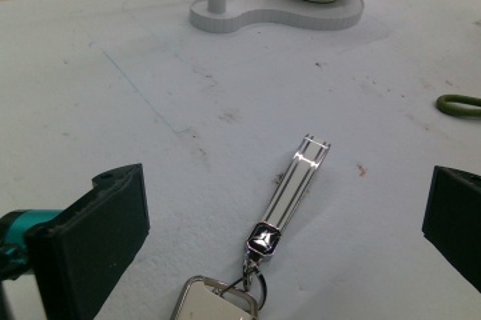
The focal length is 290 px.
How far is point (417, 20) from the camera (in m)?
0.428
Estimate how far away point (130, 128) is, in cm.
20.9
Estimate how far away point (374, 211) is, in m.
0.190
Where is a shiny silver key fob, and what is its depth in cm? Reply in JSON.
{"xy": [202, 306], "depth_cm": 12.7}
